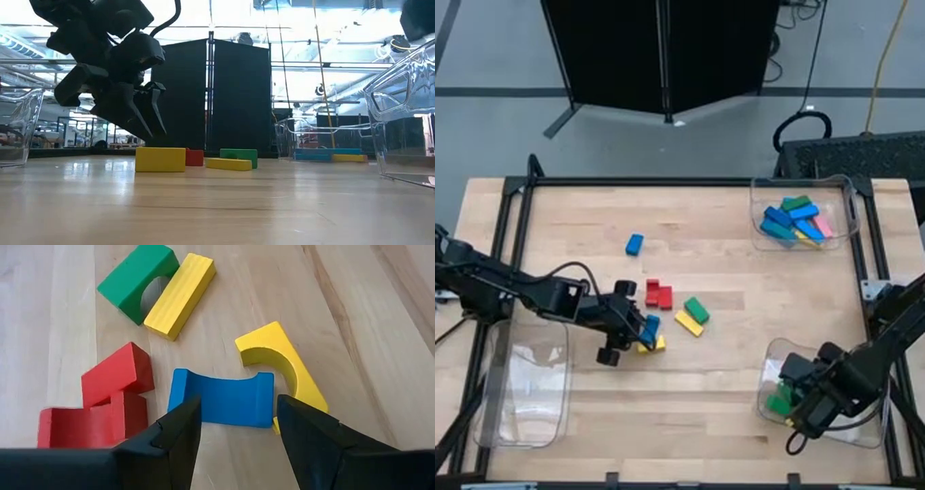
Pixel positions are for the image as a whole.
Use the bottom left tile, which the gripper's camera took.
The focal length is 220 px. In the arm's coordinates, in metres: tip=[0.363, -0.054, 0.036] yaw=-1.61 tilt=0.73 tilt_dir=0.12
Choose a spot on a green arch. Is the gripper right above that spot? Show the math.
Green arch: pixel (136, 279)
Where the gripper would land: (242, 417)
Offset right in the picture ≈ -0.074 m
Offset up in the picture ≈ 0.099 m
Picture right, in the arm's axes = (cos(yaw), sin(yaw)) = (cos(-1.61), sin(-1.61)) = (-0.039, -0.999)
Picture up, in the arm's axes = (-sin(yaw), cos(yaw)) = (0.999, -0.039)
Move = offset right * picture right + offset up * picture up = -0.074 * (-0.039, -0.999) + 0.099 * (0.999, -0.039) = (0.102, 0.070) m
Goal = tip + move = (0.363, -0.054) + (0.102, 0.070) = (0.465, 0.016) m
Length of the move = sqrt(0.102^2 + 0.070^2) = 0.124 m
Lined up (within 0.02 m)? 0.124 >= 0.02, so no
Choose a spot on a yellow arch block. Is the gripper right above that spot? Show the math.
Yellow arch block: pixel (282, 361)
Where the gripper would land: (242, 417)
Offset right in the picture ≈ 0.026 m
Offset up in the picture ≈ 0.032 m
Picture right, in the arm's axes = (cos(yaw), sin(yaw)) = (cos(-1.61), sin(-1.61)) = (-0.039, -0.999)
Picture up, in the arm's axes = (-sin(yaw), cos(yaw)) = (0.999, -0.039)
Move = offset right * picture right + offset up * picture up = 0.026 * (-0.039, -0.999) + 0.032 * (0.999, -0.039) = (0.031, -0.027) m
Goal = tip + move = (0.363, -0.054) + (0.031, -0.027) = (0.394, -0.081) m
Length of the move = sqrt(0.031^2 + (-0.027)^2) = 0.041 m
Lined up (within 0.02 m)? 0.041 >= 0.02, so no
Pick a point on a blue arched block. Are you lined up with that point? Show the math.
Blue arched block: pixel (224, 398)
Where the gripper would land: (242, 417)
Offset right in the picture ≈ -0.012 m
Offset up in the picture ≈ 0.013 m
Picture right, in the arm's axes = (cos(yaw), sin(yaw)) = (cos(-1.61), sin(-1.61)) = (-0.039, -0.999)
Picture up, in the arm's axes = (-sin(yaw), cos(yaw)) = (0.999, -0.039)
Move = offset right * picture right + offset up * picture up = -0.012 * (-0.039, -0.999) + 0.013 * (0.999, -0.039) = (0.013, 0.011) m
Goal = tip + move = (0.363, -0.054) + (0.013, 0.011) = (0.376, -0.043) m
Length of the move = sqrt(0.013^2 + 0.011^2) = 0.017 m
Lined up (within 0.02 m)? 0.017 < 0.02, so yes
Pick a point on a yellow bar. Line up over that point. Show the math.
Yellow bar: pixel (181, 295)
Where the gripper would land: (242, 417)
Offset right in the picture ≈ -0.044 m
Offset up in the picture ≈ 0.093 m
Picture right, in the arm's axes = (cos(yaw), sin(yaw)) = (cos(-1.61), sin(-1.61)) = (-0.039, -0.999)
Picture up, in the arm's axes = (-sin(yaw), cos(yaw)) = (0.999, -0.039)
Move = offset right * picture right + offset up * picture up = -0.044 * (-0.039, -0.999) + 0.093 * (0.999, -0.039) = (0.095, 0.040) m
Goal = tip + move = (0.363, -0.054) + (0.095, 0.040) = (0.458, -0.014) m
Length of the move = sqrt(0.095^2 + 0.040^2) = 0.103 m
Lined up to begin with (within 0.02 m)? 0.103 >= 0.02, so no
